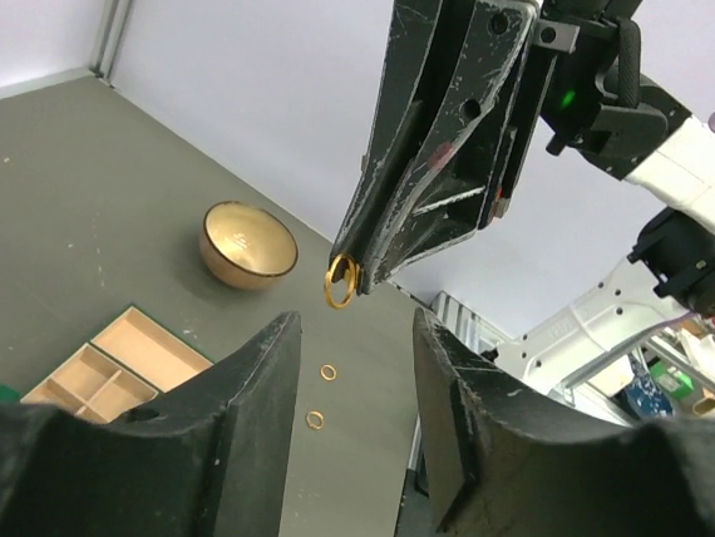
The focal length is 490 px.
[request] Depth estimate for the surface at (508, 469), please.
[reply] Approximately 5.2cm
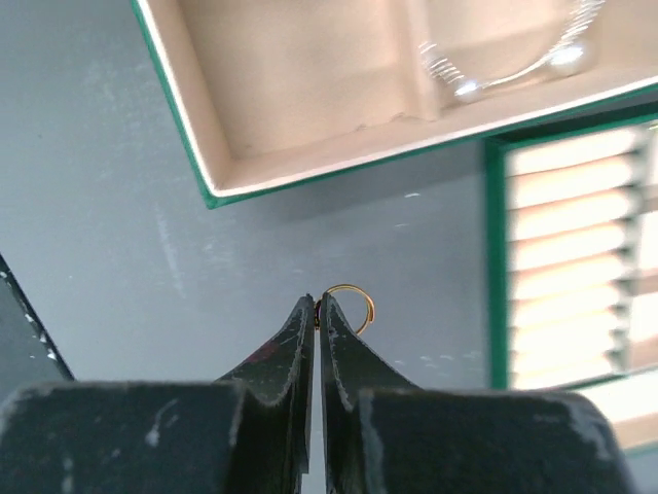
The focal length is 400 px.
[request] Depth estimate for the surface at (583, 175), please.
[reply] Approximately 18.6cm
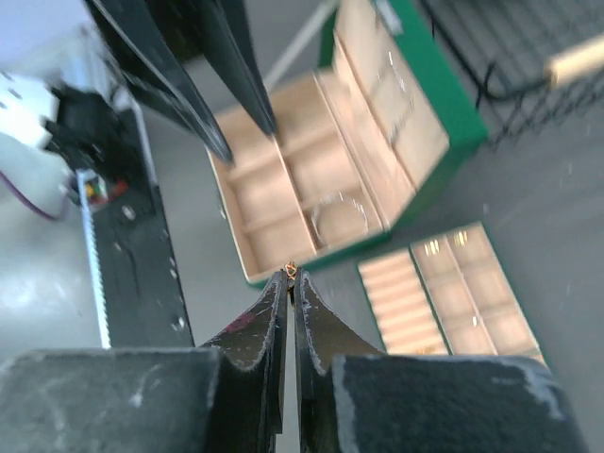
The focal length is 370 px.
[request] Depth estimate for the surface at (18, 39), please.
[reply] Approximately 64.9cm
